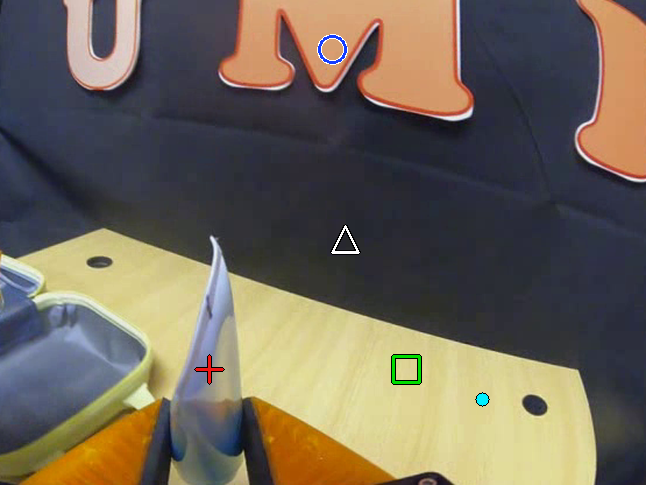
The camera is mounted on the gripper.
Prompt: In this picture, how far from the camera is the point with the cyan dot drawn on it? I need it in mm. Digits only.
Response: 489

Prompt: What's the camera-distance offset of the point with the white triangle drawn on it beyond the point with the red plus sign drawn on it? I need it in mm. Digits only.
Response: 487

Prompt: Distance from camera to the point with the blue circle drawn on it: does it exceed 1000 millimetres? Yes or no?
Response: No.

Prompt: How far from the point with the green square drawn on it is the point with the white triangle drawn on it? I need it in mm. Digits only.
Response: 241

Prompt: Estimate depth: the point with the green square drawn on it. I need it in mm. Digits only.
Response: 534

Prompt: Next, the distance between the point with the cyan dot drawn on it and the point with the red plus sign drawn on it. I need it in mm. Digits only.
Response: 512

